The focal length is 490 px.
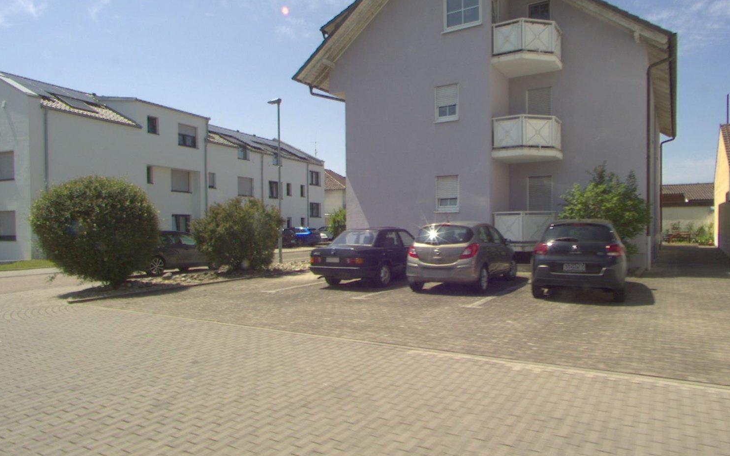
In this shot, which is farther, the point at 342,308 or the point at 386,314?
the point at 342,308

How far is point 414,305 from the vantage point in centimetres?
878

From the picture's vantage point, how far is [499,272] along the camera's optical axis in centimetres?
1107

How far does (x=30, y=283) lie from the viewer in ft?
47.2

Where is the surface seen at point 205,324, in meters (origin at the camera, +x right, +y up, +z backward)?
(-2.43, -1.41, -7.57)

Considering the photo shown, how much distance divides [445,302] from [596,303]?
279 cm

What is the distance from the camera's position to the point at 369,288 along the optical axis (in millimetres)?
11353

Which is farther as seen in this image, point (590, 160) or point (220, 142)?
point (220, 142)

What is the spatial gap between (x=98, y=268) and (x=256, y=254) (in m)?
4.68

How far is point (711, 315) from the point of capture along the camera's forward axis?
7.23m

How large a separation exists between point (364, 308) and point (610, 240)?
458cm

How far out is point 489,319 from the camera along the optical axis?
24.2 feet

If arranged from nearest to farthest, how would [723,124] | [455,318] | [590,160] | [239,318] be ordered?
[455,318] → [239,318] → [590,160] → [723,124]

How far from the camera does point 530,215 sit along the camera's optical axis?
1626 cm

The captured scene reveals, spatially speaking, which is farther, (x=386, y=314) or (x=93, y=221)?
(x=93, y=221)

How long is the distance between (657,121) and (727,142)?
5161mm

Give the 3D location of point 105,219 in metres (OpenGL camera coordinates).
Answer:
(-5.84, 0.18, -11.37)

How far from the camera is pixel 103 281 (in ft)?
40.5

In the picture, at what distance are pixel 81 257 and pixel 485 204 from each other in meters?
10.9

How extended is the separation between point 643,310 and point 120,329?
829 cm

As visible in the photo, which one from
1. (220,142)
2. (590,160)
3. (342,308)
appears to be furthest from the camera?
(220,142)

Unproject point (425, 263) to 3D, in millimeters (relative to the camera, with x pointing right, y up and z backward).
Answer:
(1268, -727, -10112)

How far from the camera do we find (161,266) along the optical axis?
642 inches
